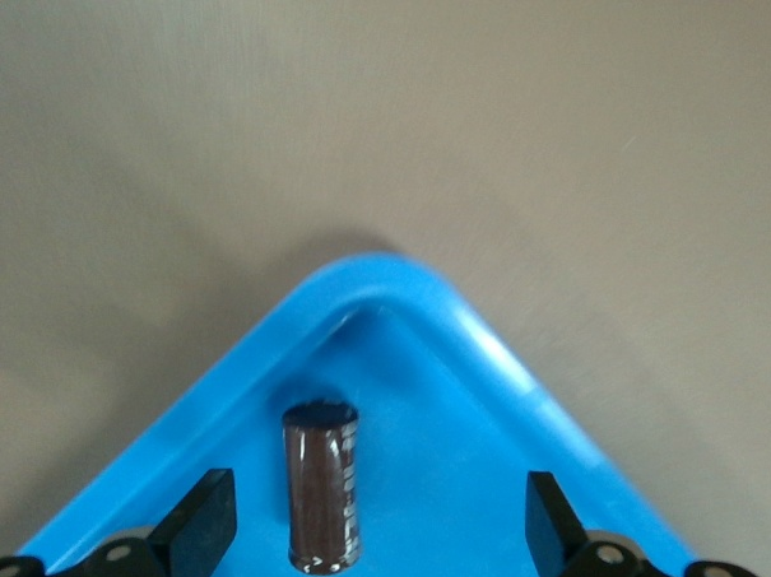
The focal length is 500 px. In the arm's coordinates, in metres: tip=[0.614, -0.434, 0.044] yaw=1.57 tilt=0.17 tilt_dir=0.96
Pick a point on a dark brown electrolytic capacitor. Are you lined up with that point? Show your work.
Dark brown electrolytic capacitor: at (320, 484)
Going straight down, the gripper lands at: (372, 437)
Gap right in the picture ≈ -0.021 m
Gap up in the picture ≈ -0.007 m
Picture right, in the arm's axes = (cos(yaw), sin(yaw)) = (cos(1.57), sin(1.57)) = (0.001, 1.000)
Picture up, in the arm's axes = (-sin(yaw), cos(yaw)) = (-1.000, 0.001)
Move = gap right × picture right + gap up × picture up = -0.021 × (0.001, 1.000) + (-0.007) × (-1.000, 0.001) = (0.007, -0.021) m
Target = tip + move = (0.614, -0.434) + (0.007, -0.021) = (0.621, -0.455) m
Distance to move = √(0.007² + (-0.021)²) = 0.022 m
Lined up (within 0.02 m)? 0.022 ≥ 0.02, so no
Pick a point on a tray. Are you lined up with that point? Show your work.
Tray: at (191, 440)
Going straight down, the gripper lands at: (372, 437)
Gap right in the picture ≈ -0.063 m
Gap up in the picture ≈ 0.019 m
Picture right, in the arm's axes = (cos(yaw), sin(yaw)) = (cos(1.57), sin(1.57)) = (0.001, 1.000)
Picture up, in the arm's axes = (-sin(yaw), cos(yaw)) = (-1.000, 0.001)
Move = gap right × picture right + gap up × picture up = -0.063 × (0.001, 1.000) + 0.019 × (-1.000, 0.001) = (-0.019, -0.063) m
Target = tip + move = (0.614, -0.434) + (-0.019, -0.063) = (0.595, -0.497) m
Distance to move = √((-0.019)² + (-0.063)²) = 0.066 m
Lined up (within 0.02 m)? 0.066 ≥ 0.02, so no
